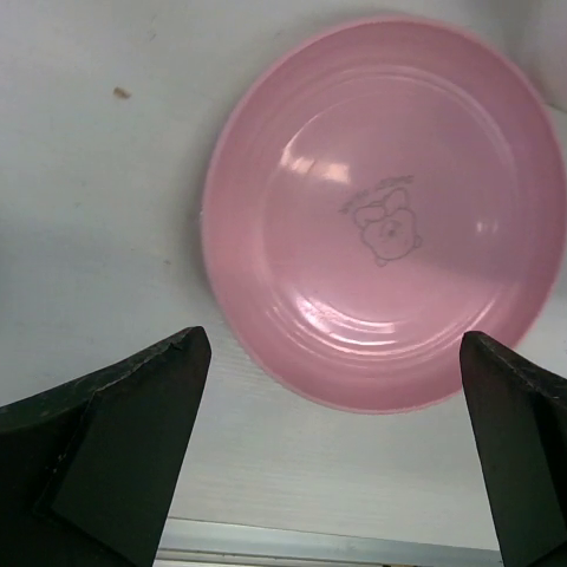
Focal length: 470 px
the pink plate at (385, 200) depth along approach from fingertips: 12.0 cm
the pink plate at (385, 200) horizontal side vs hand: right
